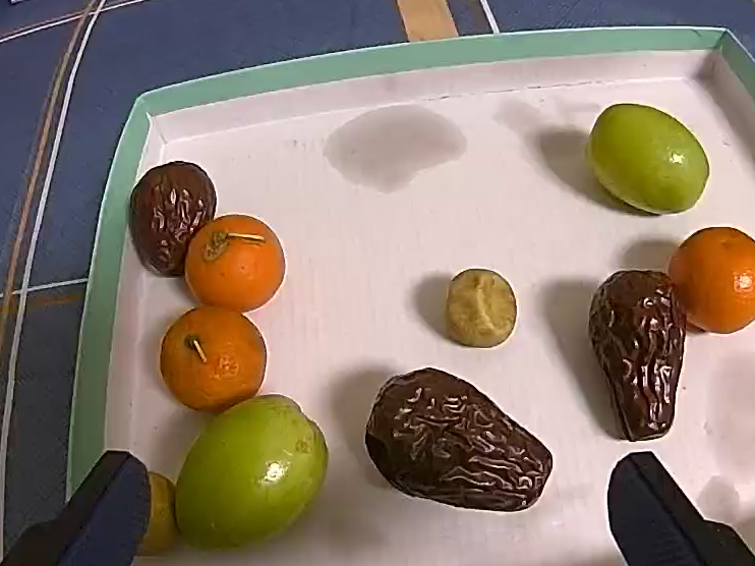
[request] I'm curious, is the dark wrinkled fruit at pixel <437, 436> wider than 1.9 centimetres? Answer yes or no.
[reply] yes
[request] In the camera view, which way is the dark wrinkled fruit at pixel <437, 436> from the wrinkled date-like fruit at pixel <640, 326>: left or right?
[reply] left
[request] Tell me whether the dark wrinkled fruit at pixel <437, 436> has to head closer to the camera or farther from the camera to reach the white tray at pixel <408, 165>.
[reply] farther
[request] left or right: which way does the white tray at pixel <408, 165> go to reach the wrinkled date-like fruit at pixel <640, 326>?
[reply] right
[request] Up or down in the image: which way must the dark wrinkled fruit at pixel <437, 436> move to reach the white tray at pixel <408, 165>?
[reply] up
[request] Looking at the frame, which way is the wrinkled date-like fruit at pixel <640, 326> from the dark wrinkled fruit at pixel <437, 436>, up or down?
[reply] up
